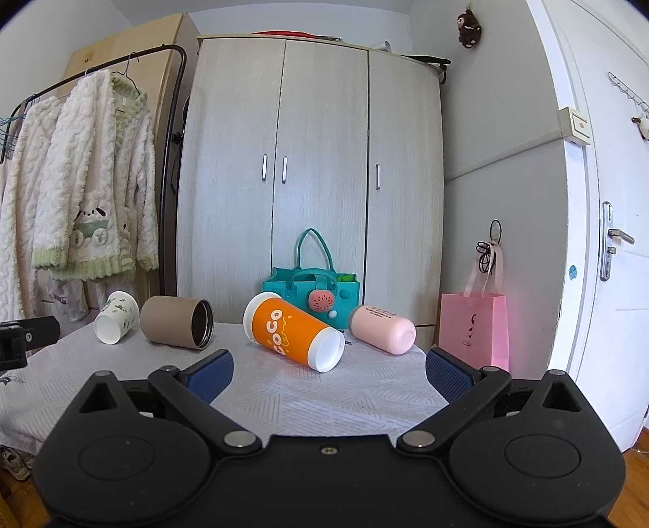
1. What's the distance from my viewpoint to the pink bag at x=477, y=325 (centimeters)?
approx. 84.0cm
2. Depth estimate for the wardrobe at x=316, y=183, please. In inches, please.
approx. 41.2in
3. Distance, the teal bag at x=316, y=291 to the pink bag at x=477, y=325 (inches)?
approx. 19.8in
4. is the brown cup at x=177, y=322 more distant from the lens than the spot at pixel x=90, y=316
no
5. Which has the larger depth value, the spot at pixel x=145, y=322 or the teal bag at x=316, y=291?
the teal bag at x=316, y=291
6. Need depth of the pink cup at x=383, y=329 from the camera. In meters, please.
approx. 0.448m
